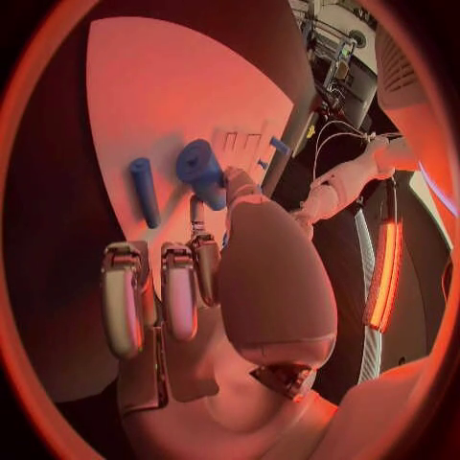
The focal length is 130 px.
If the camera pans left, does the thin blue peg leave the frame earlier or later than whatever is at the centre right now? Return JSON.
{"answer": "later"}

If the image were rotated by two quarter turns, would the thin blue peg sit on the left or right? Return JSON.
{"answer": "right"}

